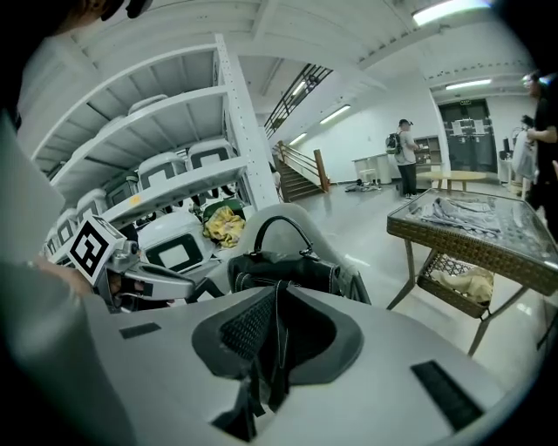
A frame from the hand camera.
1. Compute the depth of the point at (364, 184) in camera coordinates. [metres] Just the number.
2.81
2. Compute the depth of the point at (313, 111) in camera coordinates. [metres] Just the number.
3.48
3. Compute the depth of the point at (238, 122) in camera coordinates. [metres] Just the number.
0.54
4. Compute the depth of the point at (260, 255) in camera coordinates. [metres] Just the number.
0.24
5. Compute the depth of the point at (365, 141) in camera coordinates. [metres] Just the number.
3.05
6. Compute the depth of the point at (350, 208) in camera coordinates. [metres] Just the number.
2.28
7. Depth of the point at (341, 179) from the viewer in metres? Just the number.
4.06
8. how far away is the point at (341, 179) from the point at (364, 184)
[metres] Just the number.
1.36
